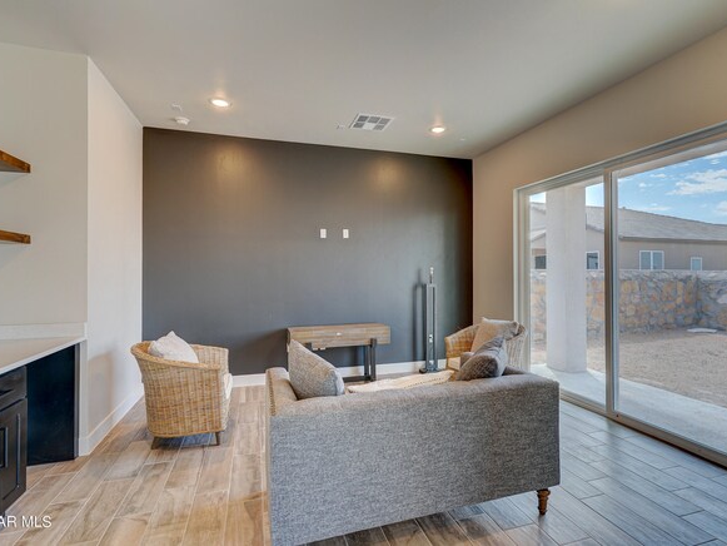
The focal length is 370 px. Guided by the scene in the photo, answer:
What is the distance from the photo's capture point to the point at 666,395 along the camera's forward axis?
298 cm

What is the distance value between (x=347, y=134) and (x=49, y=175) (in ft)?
9.09

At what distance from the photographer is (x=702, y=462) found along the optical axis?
2562 millimetres

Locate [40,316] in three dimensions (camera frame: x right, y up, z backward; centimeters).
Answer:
(-230, -31, -264)

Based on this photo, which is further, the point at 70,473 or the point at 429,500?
the point at 70,473

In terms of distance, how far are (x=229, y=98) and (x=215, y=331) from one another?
2.48 metres

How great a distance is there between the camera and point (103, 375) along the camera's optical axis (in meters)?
2.99

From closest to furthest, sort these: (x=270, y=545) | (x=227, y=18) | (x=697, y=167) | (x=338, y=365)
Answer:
1. (x=270, y=545)
2. (x=227, y=18)
3. (x=697, y=167)
4. (x=338, y=365)

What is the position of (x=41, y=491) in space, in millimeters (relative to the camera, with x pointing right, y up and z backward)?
(-1961, -1332, -2263)

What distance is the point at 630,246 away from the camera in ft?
10.6

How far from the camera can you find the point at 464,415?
180cm

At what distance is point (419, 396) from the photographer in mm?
1758

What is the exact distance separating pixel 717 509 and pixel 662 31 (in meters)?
2.94

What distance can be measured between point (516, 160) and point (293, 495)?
4183 millimetres

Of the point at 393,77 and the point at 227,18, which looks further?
the point at 393,77

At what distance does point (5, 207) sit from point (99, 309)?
923 mm

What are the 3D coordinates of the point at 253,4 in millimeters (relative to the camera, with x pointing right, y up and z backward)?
(-661, 1612, -2226)

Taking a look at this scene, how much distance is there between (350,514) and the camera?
165cm

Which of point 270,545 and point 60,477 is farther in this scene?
point 60,477

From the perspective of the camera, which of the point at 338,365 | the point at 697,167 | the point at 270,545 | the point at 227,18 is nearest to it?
the point at 270,545

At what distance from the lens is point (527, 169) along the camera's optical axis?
165 inches

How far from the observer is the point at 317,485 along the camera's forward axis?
1.60 meters

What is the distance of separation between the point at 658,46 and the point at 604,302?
6.63 feet
